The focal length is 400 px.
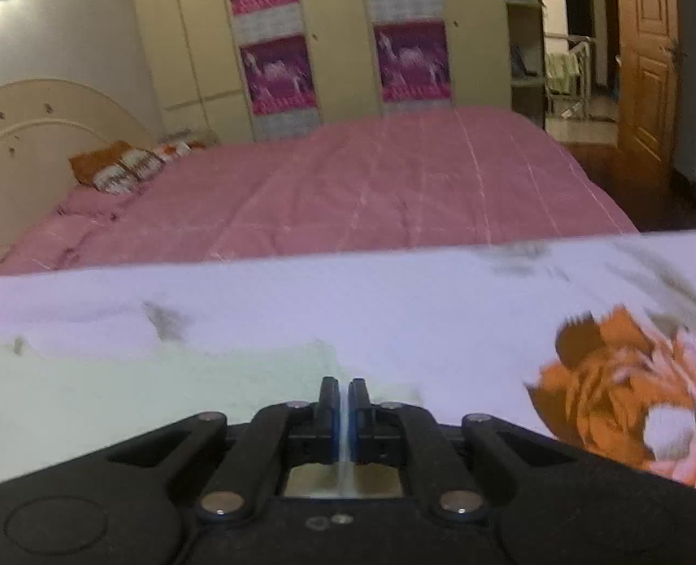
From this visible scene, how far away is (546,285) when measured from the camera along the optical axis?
0.21 metres

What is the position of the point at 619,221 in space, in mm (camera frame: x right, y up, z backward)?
(603, 141, -744)

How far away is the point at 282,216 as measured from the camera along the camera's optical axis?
0.92 metres

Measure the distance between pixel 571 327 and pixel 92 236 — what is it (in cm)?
137.3

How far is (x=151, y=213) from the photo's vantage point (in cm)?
120.2

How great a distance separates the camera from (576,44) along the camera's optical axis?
3.30 meters

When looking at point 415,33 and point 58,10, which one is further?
point 415,33

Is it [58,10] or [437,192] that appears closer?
[437,192]

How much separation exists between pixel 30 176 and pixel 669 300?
1833mm

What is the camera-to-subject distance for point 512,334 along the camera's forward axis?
18.5cm

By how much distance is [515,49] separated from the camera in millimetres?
2064

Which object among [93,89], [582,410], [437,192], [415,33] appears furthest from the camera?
[415,33]

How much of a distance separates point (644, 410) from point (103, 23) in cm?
246.9

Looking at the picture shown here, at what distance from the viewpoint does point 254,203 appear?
1.00 meters

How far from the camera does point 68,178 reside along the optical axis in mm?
1420

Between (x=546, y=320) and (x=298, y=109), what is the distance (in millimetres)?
2247

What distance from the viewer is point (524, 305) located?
0.20 metres

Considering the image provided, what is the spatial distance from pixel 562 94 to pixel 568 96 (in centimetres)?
10.6

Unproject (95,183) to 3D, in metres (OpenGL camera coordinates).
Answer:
(-1.085, 0.437, -1.458)

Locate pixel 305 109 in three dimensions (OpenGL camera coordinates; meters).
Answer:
(-0.244, 0.993, -2.152)

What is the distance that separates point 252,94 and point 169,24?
704 mm

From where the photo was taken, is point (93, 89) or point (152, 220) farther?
point (93, 89)

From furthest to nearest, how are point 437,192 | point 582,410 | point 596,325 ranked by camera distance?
1. point 437,192
2. point 596,325
3. point 582,410
